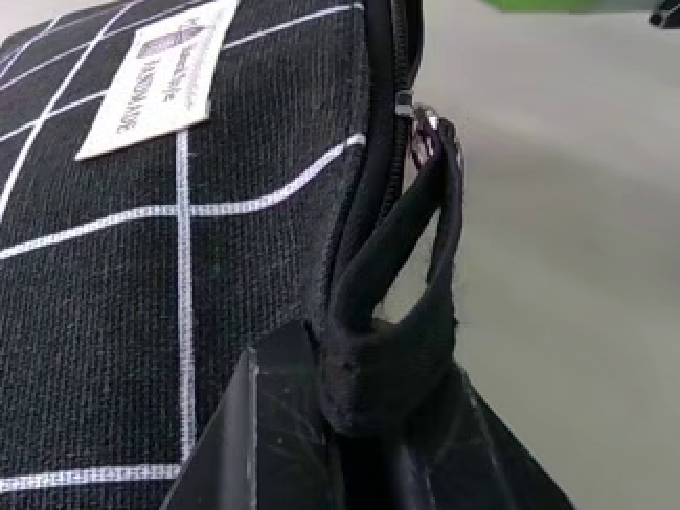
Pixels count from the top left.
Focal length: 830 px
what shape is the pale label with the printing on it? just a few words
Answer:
a flat rectangle
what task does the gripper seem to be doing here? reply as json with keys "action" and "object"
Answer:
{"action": "pulling the zipper by its loop", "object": "black pouch with a white grid pattern"}
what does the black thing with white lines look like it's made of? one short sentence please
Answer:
it looks like it's made of woven fabric.
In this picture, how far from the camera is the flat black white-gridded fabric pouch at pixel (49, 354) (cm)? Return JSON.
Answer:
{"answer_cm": 12.0}
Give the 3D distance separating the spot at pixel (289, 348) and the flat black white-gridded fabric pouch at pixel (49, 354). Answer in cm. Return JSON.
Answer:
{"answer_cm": 5.7}
